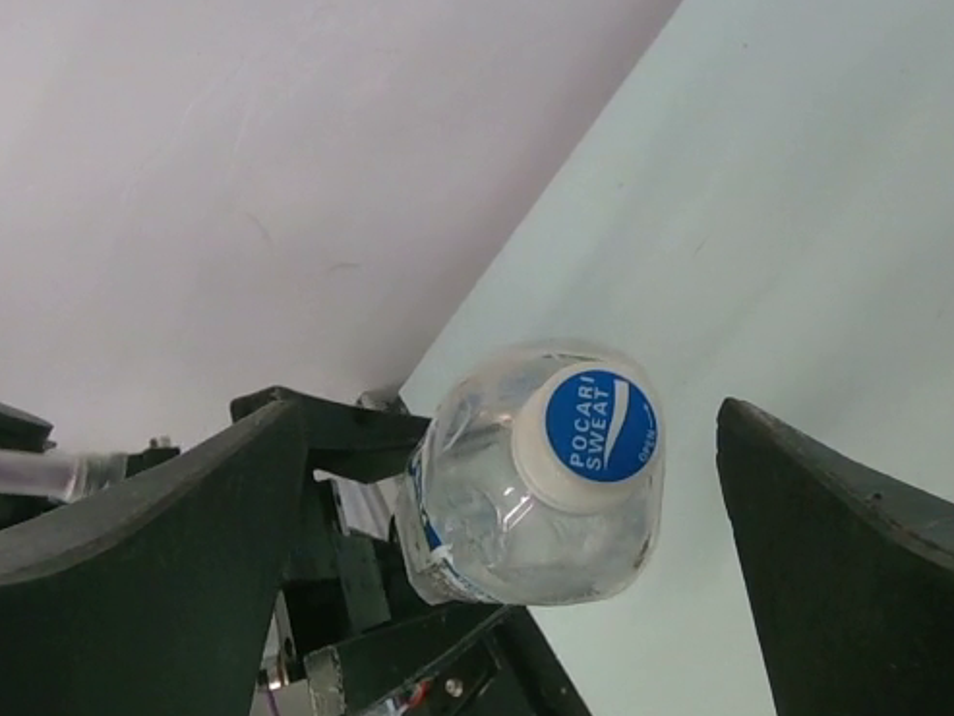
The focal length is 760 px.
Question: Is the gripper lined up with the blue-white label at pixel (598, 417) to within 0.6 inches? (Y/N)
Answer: N

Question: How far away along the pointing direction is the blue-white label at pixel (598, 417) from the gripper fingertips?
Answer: Close to 1.0 centimeters.

